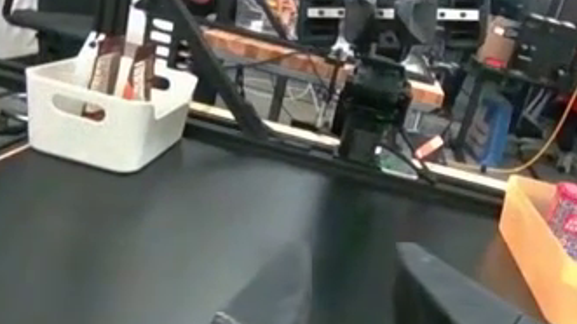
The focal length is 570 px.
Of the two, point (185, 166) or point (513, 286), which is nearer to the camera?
point (513, 286)

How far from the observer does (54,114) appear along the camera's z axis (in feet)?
1.917

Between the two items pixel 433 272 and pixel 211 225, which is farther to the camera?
pixel 211 225

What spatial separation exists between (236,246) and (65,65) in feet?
1.043

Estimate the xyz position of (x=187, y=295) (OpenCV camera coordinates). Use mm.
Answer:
(-74, 98, 419)

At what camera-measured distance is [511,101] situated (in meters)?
4.101

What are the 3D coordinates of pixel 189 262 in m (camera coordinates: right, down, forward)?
(-0.081, 0.082, 0.464)

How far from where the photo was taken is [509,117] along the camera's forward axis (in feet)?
13.107

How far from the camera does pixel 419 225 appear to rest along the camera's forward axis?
2.144ft

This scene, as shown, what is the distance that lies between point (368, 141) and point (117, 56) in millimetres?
331

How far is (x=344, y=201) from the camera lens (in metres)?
0.676

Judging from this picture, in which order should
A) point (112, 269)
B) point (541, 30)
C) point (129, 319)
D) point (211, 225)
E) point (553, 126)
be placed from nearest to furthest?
point (129, 319) → point (112, 269) → point (211, 225) → point (541, 30) → point (553, 126)

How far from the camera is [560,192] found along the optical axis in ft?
2.059

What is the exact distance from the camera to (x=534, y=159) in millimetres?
4045

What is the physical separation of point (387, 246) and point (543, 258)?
0.149 meters

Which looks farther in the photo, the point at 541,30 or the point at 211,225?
the point at 541,30

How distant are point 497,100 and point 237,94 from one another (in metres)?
3.597

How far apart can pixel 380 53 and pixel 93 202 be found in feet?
1.248

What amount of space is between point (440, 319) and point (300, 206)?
55.6 cm

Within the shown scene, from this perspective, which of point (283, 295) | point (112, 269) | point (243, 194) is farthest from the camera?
point (243, 194)

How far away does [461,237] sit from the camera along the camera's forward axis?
64.6 centimetres

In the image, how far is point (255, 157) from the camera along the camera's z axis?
76.0cm

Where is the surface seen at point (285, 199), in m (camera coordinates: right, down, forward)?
(-0.004, 0.042, 0.641)
